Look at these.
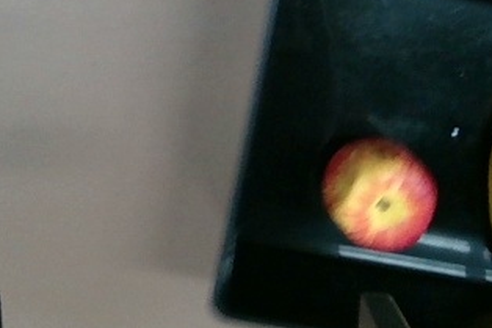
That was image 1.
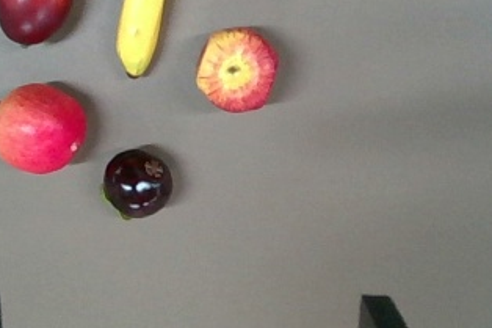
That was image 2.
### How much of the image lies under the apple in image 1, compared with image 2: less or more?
Less

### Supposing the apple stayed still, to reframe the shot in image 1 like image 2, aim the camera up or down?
Down

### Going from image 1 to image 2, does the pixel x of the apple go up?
No

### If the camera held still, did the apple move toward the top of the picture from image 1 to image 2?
Yes

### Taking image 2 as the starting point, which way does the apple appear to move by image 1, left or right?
Right

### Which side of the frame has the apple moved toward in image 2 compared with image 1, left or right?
Left

